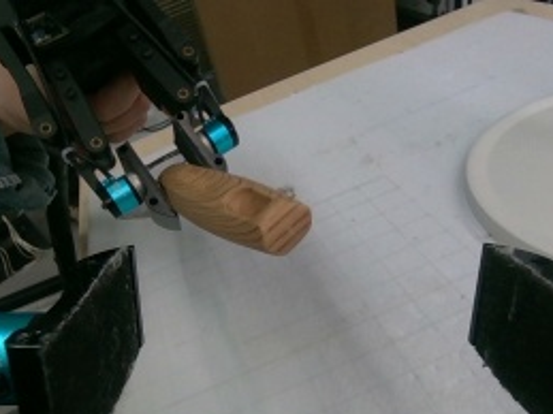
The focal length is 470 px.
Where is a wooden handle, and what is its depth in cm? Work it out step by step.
Pixel: (240, 210)
Edge pixels: (221, 235), (244, 177)
Apparent size = sqrt((244 - 221)**2 + (235 - 177)**2) = 62 px
Physical size ~ 1.9 cm
Distance = focal length * physical size / apparent size = 470 * 1.9 / 62 = 14.4 cm
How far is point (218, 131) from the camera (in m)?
0.21
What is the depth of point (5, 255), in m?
1.57
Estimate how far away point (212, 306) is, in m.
0.30
